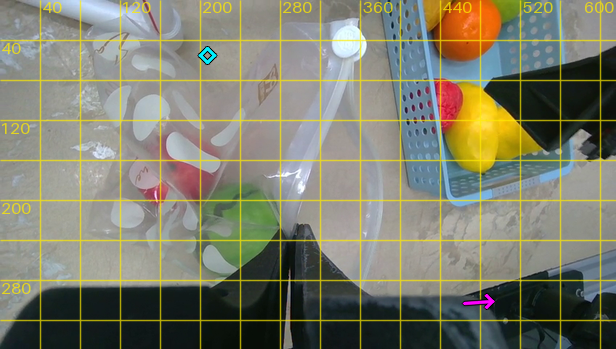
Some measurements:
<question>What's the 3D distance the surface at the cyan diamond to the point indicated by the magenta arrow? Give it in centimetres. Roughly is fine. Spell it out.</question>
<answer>Fifty-two centimetres</answer>
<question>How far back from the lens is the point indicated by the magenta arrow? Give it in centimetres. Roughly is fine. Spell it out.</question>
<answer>Forty-seven centimetres</answer>
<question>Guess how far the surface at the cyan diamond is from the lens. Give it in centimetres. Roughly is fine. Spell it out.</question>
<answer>Thirty-four centimetres</answer>
